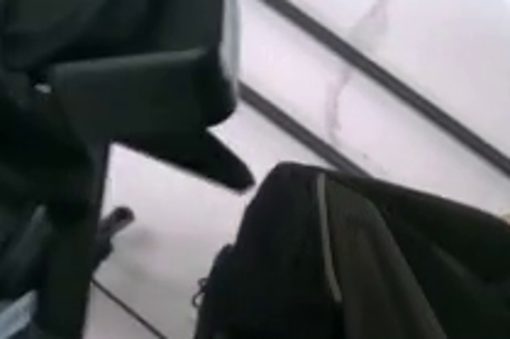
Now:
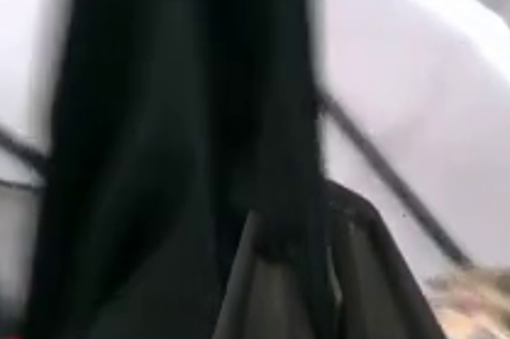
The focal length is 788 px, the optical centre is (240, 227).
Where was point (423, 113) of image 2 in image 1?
out of view
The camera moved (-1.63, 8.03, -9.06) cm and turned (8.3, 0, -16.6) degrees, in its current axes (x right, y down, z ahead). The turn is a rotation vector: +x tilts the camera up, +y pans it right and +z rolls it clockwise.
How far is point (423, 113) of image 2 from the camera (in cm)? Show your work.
In image 1: out of view, so can't triangulate
Depth ≈ 126.6 cm
